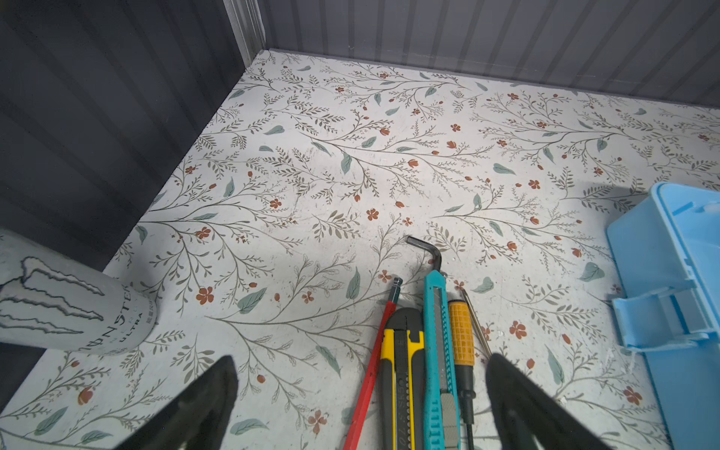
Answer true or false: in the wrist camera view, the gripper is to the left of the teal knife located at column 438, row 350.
true
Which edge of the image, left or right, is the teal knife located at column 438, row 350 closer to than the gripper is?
right
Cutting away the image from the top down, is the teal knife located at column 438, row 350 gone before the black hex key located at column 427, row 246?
no
